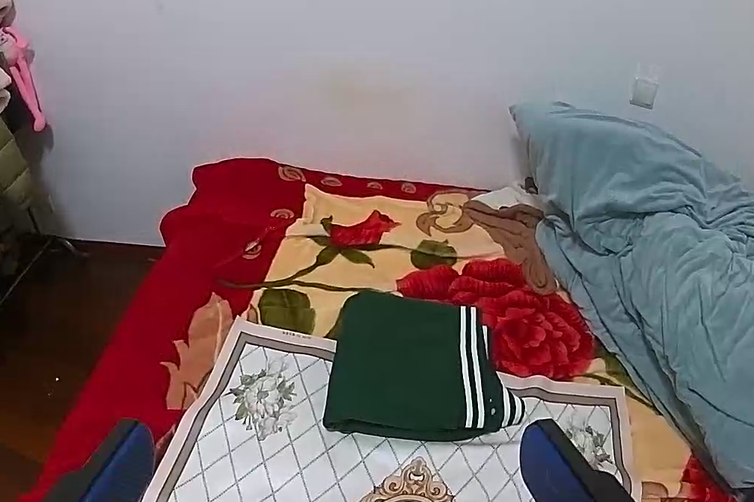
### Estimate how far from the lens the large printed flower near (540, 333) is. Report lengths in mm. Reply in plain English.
In this image, the depth of the large printed flower near (540, 333) is roughly 862 millimeters.

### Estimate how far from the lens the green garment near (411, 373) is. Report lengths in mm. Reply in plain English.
In this image, the depth of the green garment near (411, 373) is roughly 743 millimeters.

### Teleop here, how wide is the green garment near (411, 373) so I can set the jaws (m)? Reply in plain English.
The real-world width of the green garment near (411, 373) is close to 0.284 meters.

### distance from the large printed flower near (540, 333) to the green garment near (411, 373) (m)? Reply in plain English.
distance from the large printed flower near (540, 333) to the green garment near (411, 373) is roughly 0.316 meters

